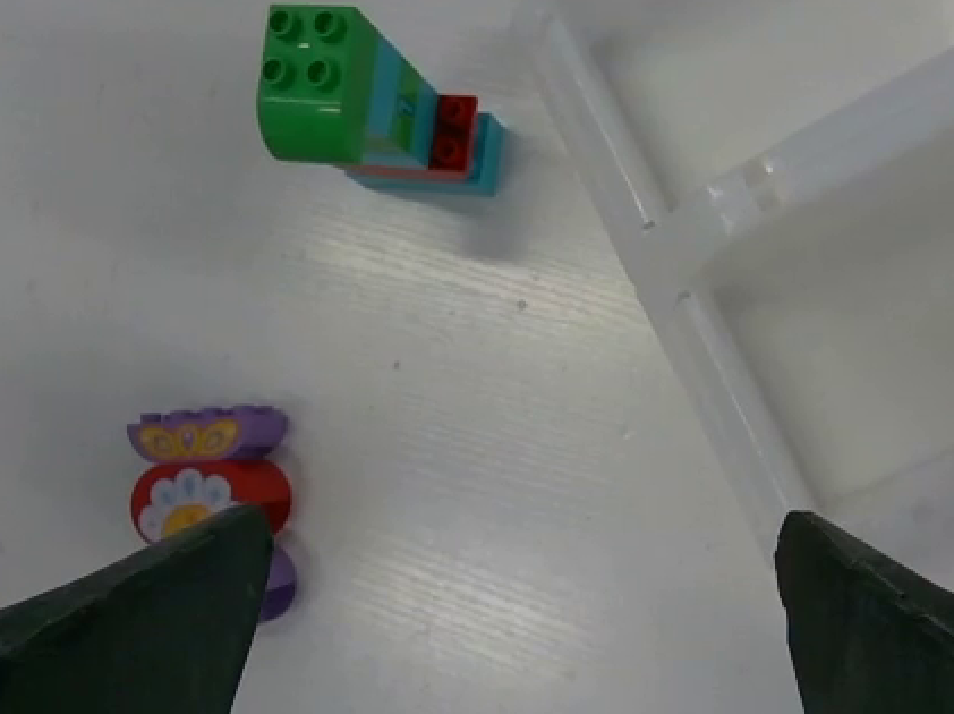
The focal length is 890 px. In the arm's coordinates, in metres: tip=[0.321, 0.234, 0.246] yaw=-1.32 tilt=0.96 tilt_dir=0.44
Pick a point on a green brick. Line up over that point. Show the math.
Green brick: at (318, 60)
Going straight down, the gripper lands at: (685, 494)
Gap right in the picture ~ -0.100 m
Gap up in the picture ~ 0.142 m
Picture right, in the arm's axes = (cos(yaw), sin(yaw)) = (cos(-1.32), sin(-1.32)) = (0.248, -0.969)
Picture up, in the arm's axes = (-sin(yaw), cos(yaw)) = (0.969, 0.248)
Move = gap right * picture right + gap up * picture up = -0.100 * (0.248, -0.969) + 0.142 * (0.969, 0.248) = (0.113, 0.132) m
New position = tip + move = (0.321, 0.234) + (0.113, 0.132) = (0.434, 0.366) m
Distance to move = sqrt(0.113**2 + 0.132**2) = 0.174 m
Lined up before moving (within 0.02 m)? 0.174 >= 0.02, so no
